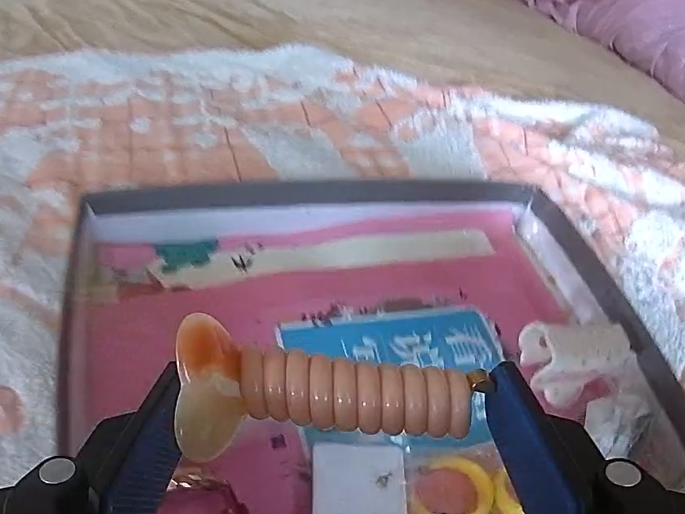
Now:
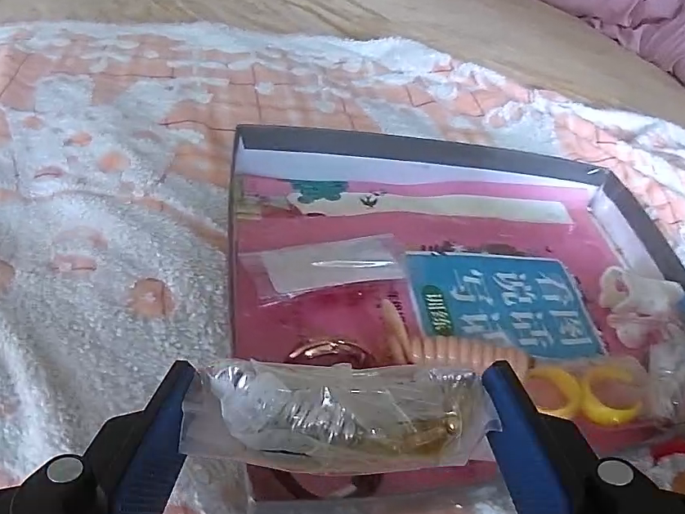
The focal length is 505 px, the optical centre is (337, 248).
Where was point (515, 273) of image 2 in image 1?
[418, 334]
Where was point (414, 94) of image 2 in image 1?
[311, 111]
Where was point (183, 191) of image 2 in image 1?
[37, 272]
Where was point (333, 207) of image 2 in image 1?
[201, 276]
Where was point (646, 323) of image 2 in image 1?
[580, 377]
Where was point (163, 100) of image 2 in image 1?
[30, 154]
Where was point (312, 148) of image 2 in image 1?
[172, 207]
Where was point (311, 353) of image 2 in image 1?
hidden
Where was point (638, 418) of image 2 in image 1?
hidden
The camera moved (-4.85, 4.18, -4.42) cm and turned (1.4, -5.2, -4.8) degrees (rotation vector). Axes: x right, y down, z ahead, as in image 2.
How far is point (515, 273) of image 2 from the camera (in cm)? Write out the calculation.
Match in image 1: (418, 334)
Lens distortion: too large to triangulate
Estimated depth ≈ 30.2 cm
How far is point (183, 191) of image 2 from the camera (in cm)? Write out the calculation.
Match in image 1: (37, 272)
Lens distortion: too large to triangulate
Estimated depth ≈ 30.1 cm
